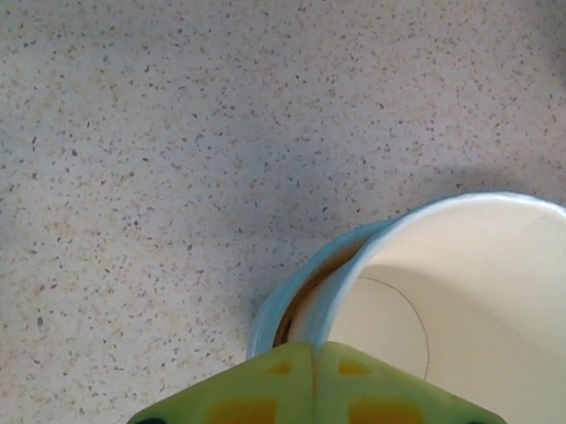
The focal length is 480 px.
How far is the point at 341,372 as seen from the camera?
0.08m

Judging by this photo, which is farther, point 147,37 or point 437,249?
point 147,37

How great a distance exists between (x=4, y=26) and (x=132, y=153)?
0.410ft

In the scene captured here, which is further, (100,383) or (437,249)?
(100,383)

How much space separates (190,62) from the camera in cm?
33.4

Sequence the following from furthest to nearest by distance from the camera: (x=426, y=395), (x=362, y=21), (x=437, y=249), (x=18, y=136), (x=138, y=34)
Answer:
(x=362, y=21)
(x=138, y=34)
(x=18, y=136)
(x=437, y=249)
(x=426, y=395)

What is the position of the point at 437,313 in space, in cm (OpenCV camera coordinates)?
(5.5, 3.6, 16.9)

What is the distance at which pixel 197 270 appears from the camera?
30.6 centimetres

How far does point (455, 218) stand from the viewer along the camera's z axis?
112mm

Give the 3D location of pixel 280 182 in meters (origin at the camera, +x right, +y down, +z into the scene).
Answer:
(-0.001, -0.020, 0.324)

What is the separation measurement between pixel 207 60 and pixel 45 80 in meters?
0.11

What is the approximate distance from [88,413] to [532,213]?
0.27 meters

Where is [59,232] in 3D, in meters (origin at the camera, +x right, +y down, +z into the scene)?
(-0.138, 0.013, 0.300)

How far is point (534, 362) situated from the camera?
5.35 inches

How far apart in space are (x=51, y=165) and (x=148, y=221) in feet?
0.23

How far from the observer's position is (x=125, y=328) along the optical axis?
11.55 inches

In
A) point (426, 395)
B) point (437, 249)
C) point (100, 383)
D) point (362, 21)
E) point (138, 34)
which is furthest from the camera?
point (362, 21)

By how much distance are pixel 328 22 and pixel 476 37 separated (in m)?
0.12

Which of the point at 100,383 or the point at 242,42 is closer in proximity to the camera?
the point at 100,383

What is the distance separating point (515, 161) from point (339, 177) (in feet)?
0.46

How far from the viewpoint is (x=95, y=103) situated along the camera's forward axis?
1.051ft

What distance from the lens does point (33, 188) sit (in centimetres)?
30.4

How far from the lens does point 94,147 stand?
1.030ft
